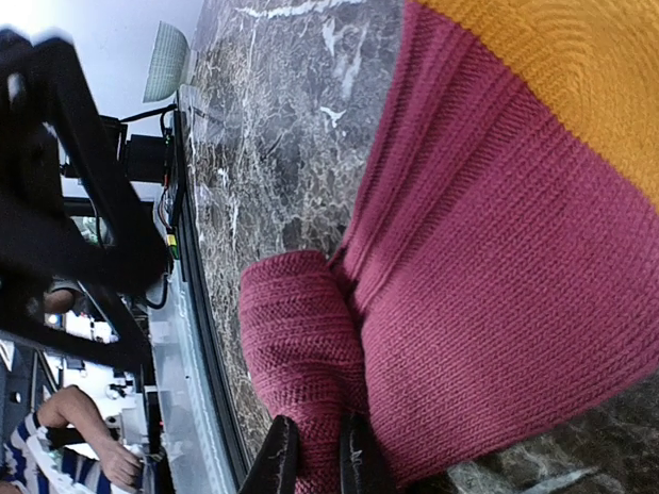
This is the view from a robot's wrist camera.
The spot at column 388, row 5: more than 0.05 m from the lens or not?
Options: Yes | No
Yes
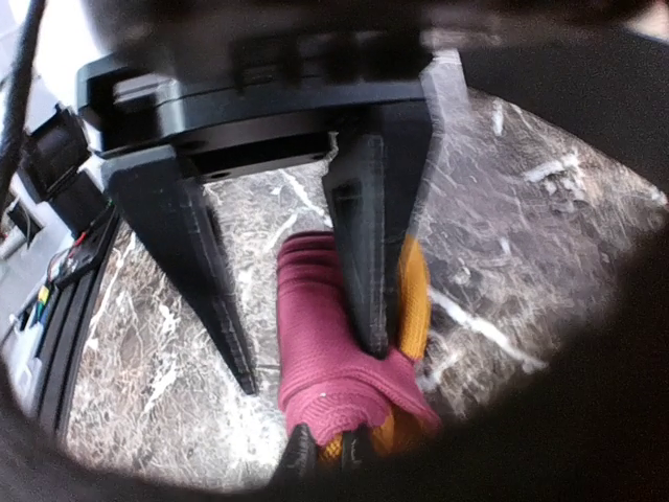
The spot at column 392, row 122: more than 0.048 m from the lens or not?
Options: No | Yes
Yes
